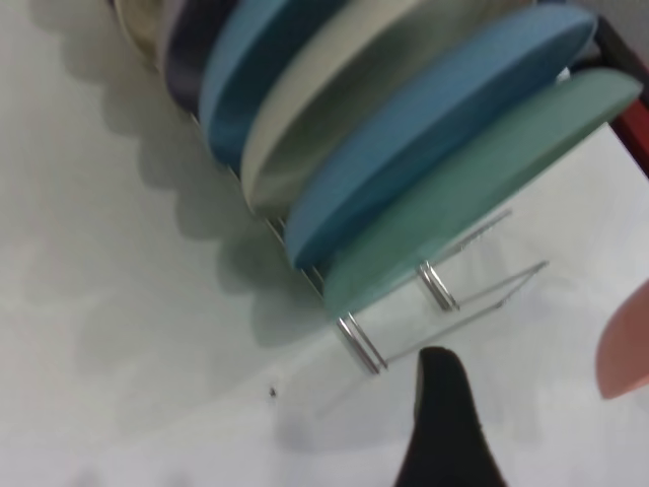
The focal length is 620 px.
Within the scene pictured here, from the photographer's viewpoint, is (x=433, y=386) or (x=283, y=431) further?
(x=283, y=431)

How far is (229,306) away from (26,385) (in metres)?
0.11

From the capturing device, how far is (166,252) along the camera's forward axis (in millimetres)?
353

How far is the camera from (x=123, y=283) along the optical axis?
33.4 cm

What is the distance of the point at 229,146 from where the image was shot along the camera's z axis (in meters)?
0.33

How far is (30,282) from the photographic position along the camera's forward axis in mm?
311

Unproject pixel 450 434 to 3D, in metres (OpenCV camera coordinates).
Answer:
(0.018, 0.027, 0.093)

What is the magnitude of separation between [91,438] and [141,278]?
0.09m

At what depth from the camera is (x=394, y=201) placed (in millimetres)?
271

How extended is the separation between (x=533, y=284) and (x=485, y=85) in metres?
0.30

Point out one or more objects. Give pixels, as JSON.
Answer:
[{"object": "plate", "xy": [625, 345]}]

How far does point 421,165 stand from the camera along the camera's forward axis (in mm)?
268

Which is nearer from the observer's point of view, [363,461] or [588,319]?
[363,461]

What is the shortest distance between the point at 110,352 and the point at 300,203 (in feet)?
0.41

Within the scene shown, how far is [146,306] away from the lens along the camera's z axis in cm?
33.6

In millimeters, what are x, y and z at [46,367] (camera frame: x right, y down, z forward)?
(-136, 56, 300)

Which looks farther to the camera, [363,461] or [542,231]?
[542,231]

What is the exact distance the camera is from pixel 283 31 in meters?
0.28
